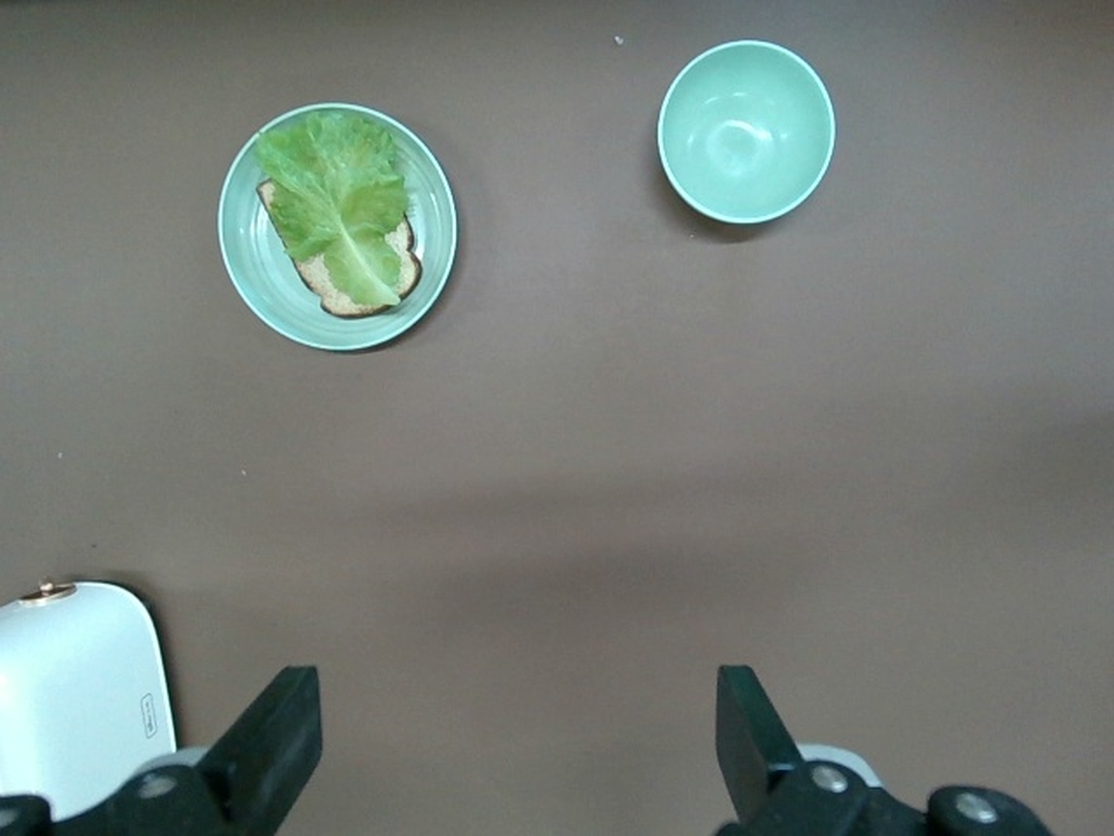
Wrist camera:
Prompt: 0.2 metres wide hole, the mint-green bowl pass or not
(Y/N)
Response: Y

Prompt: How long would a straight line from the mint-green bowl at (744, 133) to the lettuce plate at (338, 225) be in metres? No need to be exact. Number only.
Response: 0.34

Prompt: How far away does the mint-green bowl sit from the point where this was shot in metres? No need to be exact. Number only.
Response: 0.55

